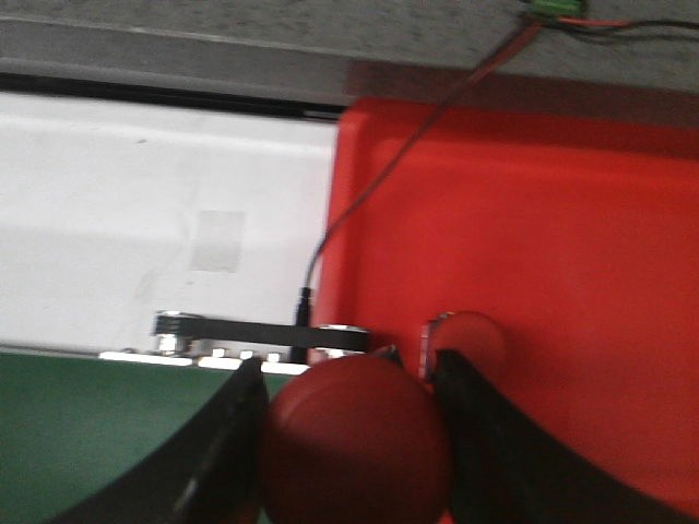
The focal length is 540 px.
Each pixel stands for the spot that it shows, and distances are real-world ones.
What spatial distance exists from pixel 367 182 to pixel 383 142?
30 millimetres

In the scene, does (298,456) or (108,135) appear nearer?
(298,456)

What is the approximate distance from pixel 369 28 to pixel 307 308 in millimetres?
155

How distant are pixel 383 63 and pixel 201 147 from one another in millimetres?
149

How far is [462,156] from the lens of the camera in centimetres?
35.5

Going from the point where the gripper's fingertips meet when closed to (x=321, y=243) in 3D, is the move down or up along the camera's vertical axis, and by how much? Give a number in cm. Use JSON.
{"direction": "up", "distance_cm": 3.5}

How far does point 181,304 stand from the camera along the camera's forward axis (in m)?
0.337

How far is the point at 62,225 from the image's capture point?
13.80 inches

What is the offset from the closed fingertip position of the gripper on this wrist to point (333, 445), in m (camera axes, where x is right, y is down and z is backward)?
(-0.005, 0.002, 0.024)

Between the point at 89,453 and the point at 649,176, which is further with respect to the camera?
the point at 649,176

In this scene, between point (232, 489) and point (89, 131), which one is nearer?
point (232, 489)

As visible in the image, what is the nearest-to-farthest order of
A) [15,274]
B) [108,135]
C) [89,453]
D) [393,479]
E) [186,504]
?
[186,504] < [393,479] < [89,453] < [15,274] < [108,135]

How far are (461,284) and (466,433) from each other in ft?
0.835

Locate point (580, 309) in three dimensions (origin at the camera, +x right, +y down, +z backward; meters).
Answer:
(0.143, 0.037, -0.331)

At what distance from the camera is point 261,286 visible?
339 millimetres

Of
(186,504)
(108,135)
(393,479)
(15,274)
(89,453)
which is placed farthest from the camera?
(108,135)

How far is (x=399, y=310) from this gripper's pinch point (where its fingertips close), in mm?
218

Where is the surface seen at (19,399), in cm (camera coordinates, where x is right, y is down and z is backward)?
(-15.5, 7.1, -25.7)

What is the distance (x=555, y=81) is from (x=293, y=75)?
137 millimetres

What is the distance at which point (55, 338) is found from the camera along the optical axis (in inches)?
13.07

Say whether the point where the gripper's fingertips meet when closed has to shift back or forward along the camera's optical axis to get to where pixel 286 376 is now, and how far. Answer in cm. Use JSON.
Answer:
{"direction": "forward", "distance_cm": 13.6}

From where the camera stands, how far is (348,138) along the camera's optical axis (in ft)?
1.082

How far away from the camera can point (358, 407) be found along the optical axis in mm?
96

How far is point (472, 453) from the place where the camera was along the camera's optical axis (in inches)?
3.36

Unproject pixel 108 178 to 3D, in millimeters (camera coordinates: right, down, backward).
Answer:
(-157, -47, -358)

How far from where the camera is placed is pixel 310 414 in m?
0.095

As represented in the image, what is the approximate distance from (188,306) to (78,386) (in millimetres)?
89
